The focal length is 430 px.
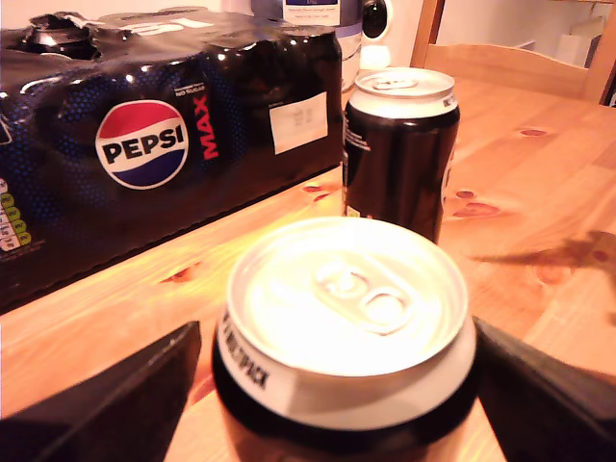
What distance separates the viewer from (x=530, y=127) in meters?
0.491

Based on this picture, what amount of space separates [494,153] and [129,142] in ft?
1.103

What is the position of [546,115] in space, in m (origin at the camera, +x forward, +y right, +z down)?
(0.521, 0.276, -0.143)

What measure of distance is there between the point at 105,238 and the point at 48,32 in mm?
211

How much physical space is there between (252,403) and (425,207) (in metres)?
0.191

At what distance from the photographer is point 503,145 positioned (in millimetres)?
450

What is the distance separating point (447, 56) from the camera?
741 millimetres

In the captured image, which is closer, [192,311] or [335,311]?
[335,311]

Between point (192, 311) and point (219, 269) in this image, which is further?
point (219, 269)

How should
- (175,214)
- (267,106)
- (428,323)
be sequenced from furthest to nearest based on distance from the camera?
(267,106) > (175,214) > (428,323)

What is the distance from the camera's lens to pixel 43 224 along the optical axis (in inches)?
9.79

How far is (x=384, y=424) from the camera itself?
78 millimetres

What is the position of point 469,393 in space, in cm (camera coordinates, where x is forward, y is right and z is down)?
(8.8, 3.1, 3.2)

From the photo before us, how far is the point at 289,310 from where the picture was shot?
89 millimetres

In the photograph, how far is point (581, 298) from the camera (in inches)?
10.08

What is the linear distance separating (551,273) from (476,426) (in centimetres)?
13.1

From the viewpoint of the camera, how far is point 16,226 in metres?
0.239

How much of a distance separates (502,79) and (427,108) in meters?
0.554

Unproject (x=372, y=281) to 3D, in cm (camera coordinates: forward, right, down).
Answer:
(9.7, 1.3, 1.0)

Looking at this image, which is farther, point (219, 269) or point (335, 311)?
point (219, 269)

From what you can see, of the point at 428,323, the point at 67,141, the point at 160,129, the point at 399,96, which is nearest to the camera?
the point at 428,323

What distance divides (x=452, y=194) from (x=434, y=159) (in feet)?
0.459

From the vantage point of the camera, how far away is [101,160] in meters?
0.260
